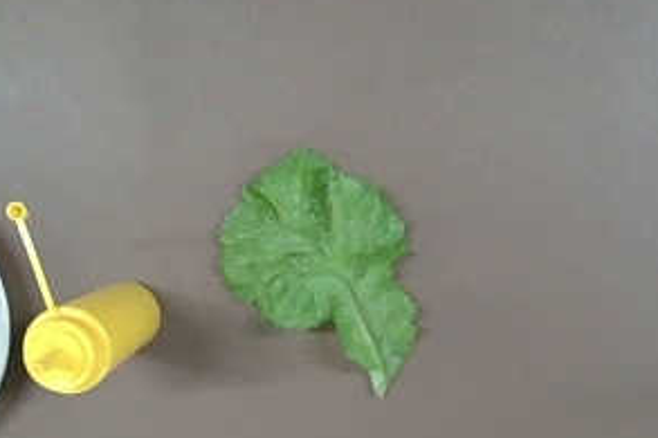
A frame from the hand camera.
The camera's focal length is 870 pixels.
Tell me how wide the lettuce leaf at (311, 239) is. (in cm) Around 13.9 cm
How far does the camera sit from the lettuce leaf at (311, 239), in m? Around 0.571 m
